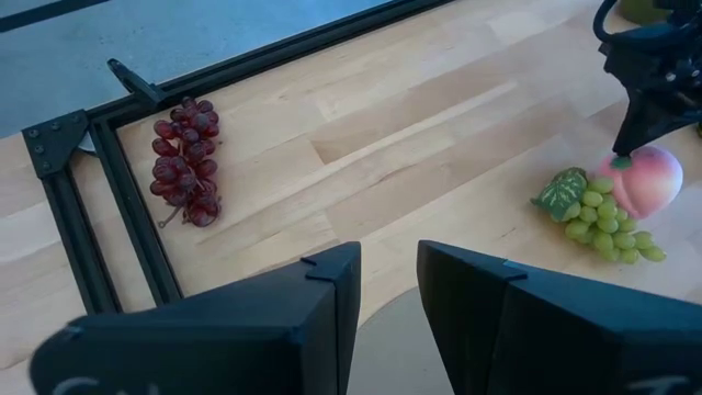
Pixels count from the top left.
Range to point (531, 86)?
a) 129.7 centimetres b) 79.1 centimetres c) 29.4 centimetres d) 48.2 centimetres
d

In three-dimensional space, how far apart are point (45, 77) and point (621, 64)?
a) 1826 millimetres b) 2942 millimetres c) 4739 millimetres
a

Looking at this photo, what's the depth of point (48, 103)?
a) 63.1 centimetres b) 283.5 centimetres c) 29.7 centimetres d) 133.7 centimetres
d

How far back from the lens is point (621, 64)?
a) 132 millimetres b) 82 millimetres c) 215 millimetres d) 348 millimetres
d

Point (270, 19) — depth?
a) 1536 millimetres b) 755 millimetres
a

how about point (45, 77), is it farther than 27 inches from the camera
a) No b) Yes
b

